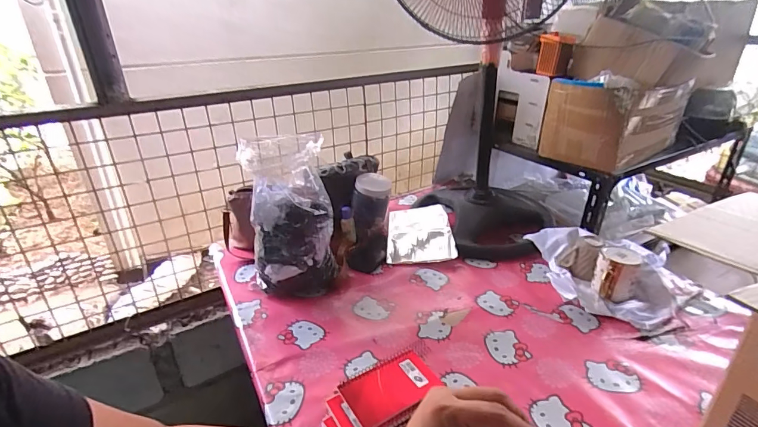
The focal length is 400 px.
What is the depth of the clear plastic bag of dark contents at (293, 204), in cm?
86.8
